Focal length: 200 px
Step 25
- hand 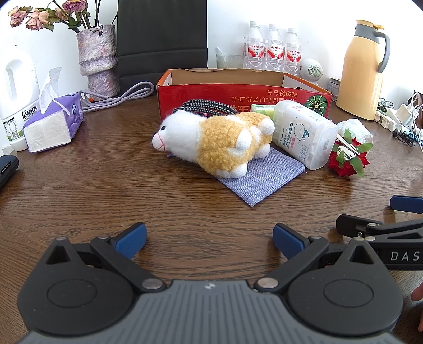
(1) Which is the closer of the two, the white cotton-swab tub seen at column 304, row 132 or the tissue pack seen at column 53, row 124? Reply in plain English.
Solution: Depth-wise, of the white cotton-swab tub seen at column 304, row 132 and the tissue pack seen at column 53, row 124, the nearer is the white cotton-swab tub.
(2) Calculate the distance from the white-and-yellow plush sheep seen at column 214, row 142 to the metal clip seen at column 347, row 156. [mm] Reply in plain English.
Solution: The estimated distance from the metal clip seen at column 347, row 156 to the white-and-yellow plush sheep seen at column 214, row 142 is 167 millimetres.
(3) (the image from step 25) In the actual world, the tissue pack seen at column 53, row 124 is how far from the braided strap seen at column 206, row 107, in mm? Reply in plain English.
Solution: The distance of the tissue pack seen at column 53, row 124 from the braided strap seen at column 206, row 107 is about 266 millimetres.
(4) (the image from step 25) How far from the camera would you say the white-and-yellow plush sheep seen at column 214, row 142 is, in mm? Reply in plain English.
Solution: The camera depth at the white-and-yellow plush sheep seen at column 214, row 142 is 181 millimetres.
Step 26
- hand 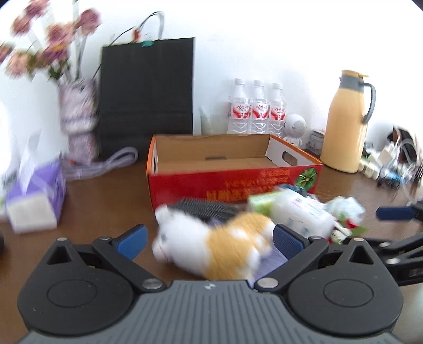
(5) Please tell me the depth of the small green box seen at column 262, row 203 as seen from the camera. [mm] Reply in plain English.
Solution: The small green box seen at column 262, row 203 has a depth from the camera of 261 millimetres.
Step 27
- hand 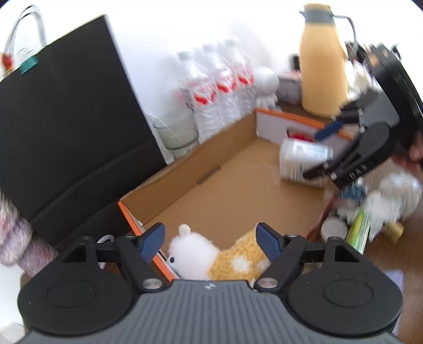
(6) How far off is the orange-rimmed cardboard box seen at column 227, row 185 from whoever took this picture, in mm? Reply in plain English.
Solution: Looking through the camera, the orange-rimmed cardboard box seen at column 227, row 185 is about 345 millimetres away.
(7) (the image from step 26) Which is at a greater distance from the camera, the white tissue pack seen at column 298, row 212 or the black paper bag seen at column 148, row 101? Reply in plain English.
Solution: Of the two, the white tissue pack seen at column 298, row 212 and the black paper bag seen at column 148, row 101, the farther is the black paper bag.
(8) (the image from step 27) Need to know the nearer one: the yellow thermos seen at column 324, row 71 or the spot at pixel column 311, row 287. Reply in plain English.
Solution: Of the yellow thermos seen at column 324, row 71 and the spot at pixel column 311, row 287, the shallower in depth is the spot at pixel column 311, row 287.
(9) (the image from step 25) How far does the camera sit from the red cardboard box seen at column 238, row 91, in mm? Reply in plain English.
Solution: Measured from the camera, the red cardboard box seen at column 238, row 91 is 297 millimetres away.
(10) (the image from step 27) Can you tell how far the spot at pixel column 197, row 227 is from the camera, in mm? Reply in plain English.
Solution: The distance between the lens and the spot at pixel column 197, row 227 is 294 millimetres.
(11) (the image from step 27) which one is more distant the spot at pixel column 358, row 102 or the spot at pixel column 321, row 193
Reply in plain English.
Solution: As for the spot at pixel column 358, row 102 and the spot at pixel column 321, row 193, the farther away is the spot at pixel column 321, row 193.
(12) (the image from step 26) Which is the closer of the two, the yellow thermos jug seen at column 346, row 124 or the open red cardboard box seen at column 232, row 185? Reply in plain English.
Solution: Between the yellow thermos jug seen at column 346, row 124 and the open red cardboard box seen at column 232, row 185, the one more in the foreground is the open red cardboard box.
